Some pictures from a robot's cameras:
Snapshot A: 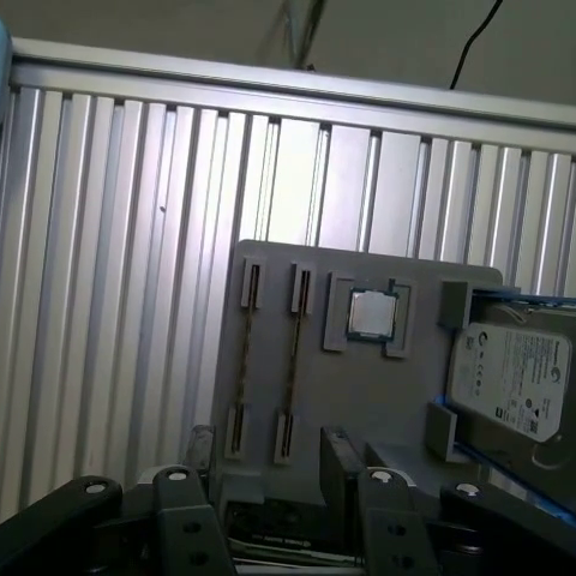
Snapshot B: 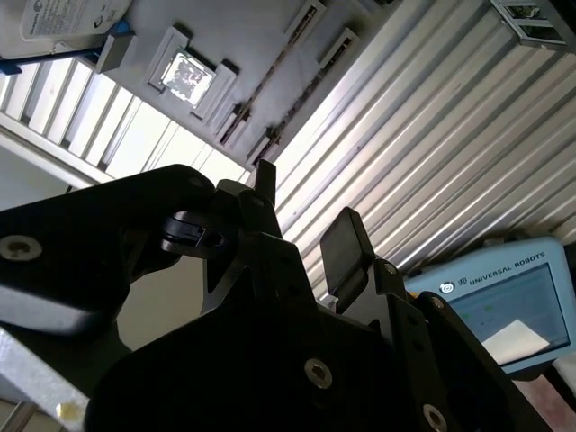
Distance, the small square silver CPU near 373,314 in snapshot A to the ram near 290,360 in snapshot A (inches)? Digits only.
2.7
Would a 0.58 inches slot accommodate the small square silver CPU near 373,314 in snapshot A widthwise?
No
